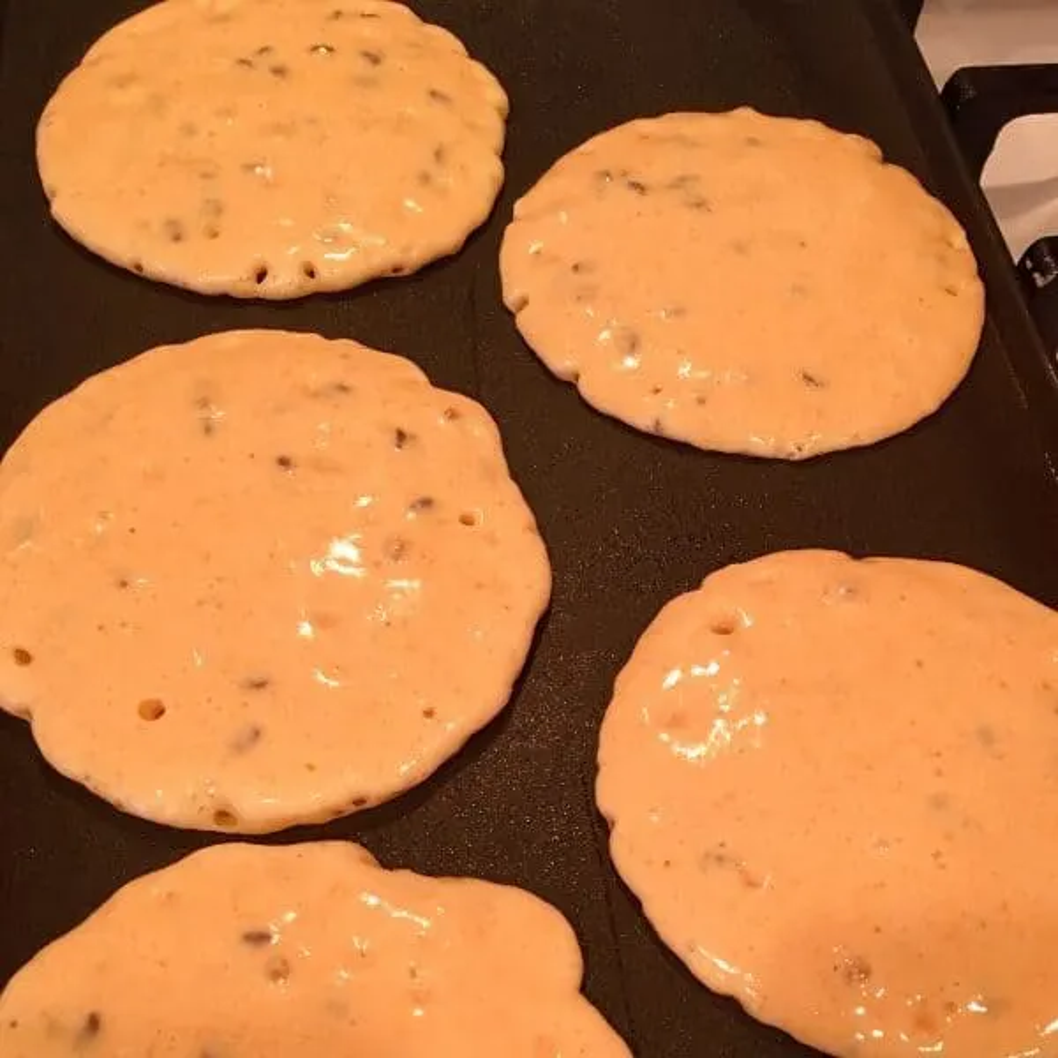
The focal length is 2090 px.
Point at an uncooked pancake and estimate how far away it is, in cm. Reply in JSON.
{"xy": [745, 283], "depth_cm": 48.8}
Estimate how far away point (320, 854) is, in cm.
41.5
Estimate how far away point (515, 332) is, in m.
0.489
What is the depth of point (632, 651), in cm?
44.5
